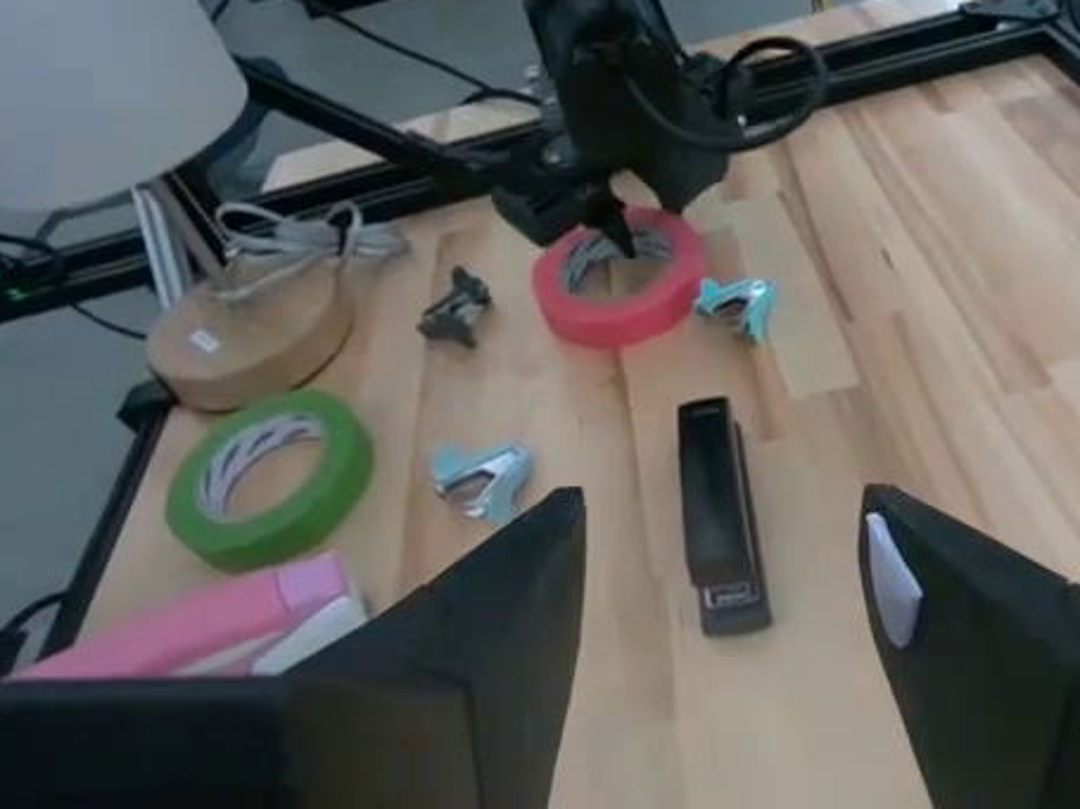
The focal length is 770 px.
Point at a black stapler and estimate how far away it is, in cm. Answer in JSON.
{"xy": [722, 551], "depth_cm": 33.5}
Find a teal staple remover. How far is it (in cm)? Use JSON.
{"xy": [739, 302], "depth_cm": 49.2}
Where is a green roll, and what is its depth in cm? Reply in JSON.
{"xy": [259, 539], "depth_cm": 42.9}
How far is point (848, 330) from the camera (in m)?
0.47
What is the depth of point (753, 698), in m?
0.34
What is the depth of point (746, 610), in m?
0.35
